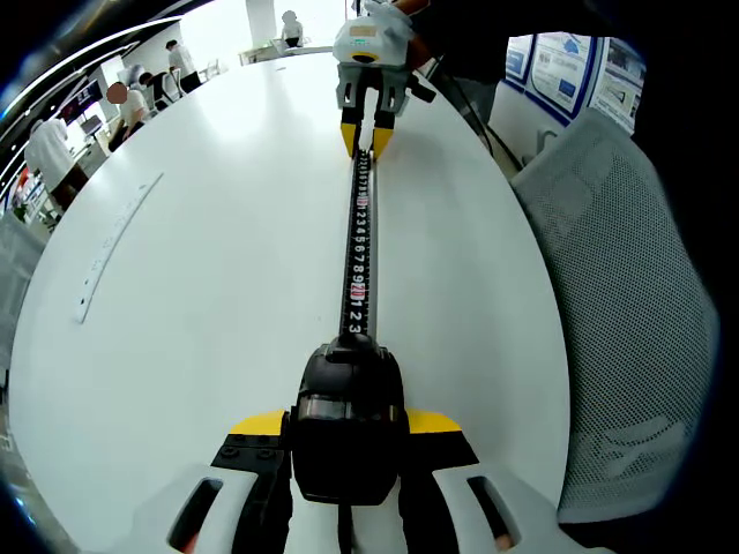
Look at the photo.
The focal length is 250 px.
Q: From the camera, how far is the point at 284,185 (meters)?
A: The estimated depth of the point at 284,185 from the camera is 0.263m.
Q: what is distance of the case at pixel 350,387 to the camera
Answer in meters.
A: From the lens, the case at pixel 350,387 is about 0.084m away.
Q: What distance is the point at 221,255 from the camera at (meters)?
A: The range from the camera to the point at 221,255 is 0.215m.
Q: Estimate depth: the point at 469,429. Answer in meters.
A: By my estimate, the point at 469,429 is 0.147m from the camera.
